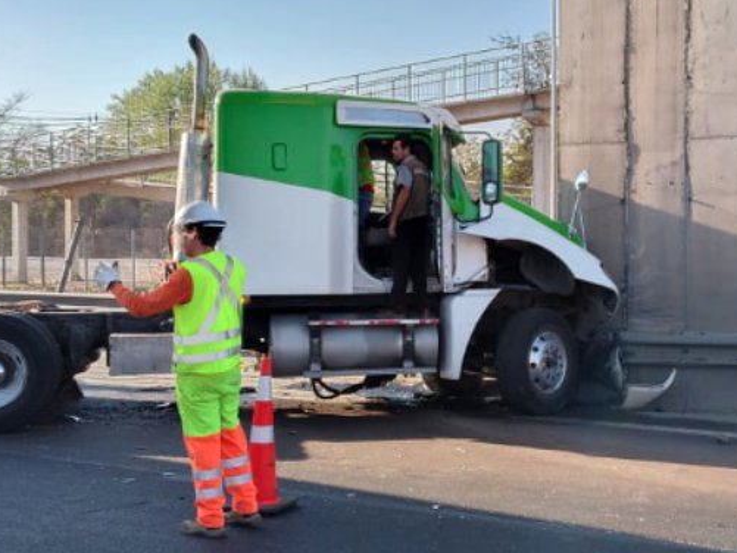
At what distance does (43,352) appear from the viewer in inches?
308

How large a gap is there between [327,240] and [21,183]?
112ft

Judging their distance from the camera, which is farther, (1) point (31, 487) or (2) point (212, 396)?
(1) point (31, 487)

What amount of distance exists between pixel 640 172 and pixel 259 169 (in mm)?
4237

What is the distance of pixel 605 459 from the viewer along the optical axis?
7.30 meters

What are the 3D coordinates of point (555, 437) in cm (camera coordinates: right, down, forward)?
(157, 135, 809)

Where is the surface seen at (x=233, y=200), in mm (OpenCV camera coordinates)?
(-1151, -644, 8036)

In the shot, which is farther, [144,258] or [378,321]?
[144,258]

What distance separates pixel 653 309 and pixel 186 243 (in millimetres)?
6095

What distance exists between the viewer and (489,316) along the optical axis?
9.10m

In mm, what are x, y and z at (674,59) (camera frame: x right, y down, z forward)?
(3151, -2237, 9806)

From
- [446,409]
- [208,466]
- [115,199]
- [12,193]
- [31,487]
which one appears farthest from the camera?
[115,199]

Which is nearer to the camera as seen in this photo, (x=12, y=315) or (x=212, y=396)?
(x=212, y=396)

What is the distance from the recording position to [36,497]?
19.4ft

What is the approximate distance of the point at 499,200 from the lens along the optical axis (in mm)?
8538

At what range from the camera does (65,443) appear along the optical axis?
298 inches

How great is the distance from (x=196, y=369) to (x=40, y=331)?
3357 millimetres

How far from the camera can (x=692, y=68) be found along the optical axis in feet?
31.8

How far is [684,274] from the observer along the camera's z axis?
9.74 m

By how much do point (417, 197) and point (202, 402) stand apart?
3.80m

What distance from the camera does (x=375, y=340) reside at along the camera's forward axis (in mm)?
8377

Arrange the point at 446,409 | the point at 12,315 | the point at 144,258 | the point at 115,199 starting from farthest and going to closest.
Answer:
the point at 115,199 > the point at 144,258 > the point at 446,409 > the point at 12,315

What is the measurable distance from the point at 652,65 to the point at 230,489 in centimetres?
683
